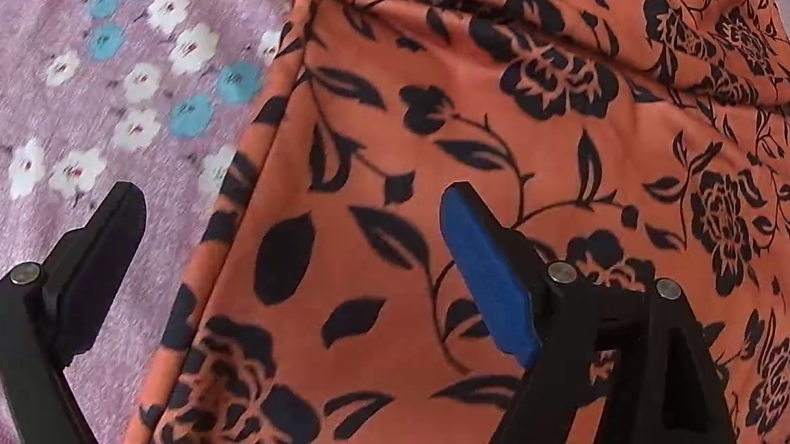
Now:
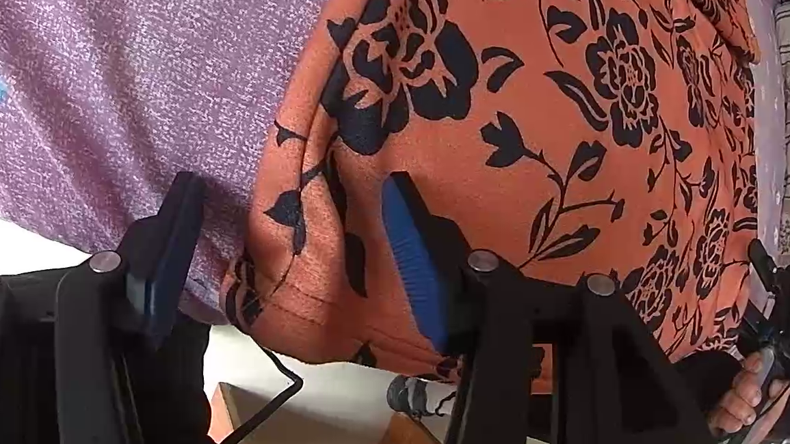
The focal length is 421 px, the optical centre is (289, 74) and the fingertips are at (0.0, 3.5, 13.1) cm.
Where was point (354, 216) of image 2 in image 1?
out of view
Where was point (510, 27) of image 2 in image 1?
[373, 364]
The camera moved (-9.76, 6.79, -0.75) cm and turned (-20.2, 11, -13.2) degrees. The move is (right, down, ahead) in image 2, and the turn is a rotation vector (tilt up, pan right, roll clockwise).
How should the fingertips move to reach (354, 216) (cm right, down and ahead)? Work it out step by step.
In image 1: out of view, so can't triangulate
Estimated depth ≈ 12.0 cm
Right of the camera ≈ 1.9 cm
Down from the camera ≈ 4.3 cm
From the fingertips = (right, down, depth) − fingertips = (1.9, 4.3, 12.0) − (0.0, 3.5, 13.1) = (1.9, 0.8, -1.1) cm
Between the fingers? yes
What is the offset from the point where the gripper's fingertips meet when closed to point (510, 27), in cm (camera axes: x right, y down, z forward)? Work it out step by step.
In image 1: (373, 364)
Lens distortion: too large to triangulate
Estimated depth ≈ 14.3 cm
Right of the camera ≈ 8.4 cm
Down from the camera ≈ -1.8 cm
From the fingertips = (right, down, depth) − fingertips = (8.4, -1.8, 14.3) − (0.0, 3.5, 13.1) = (8.4, -5.3, 1.2) cm
Between the fingers? no
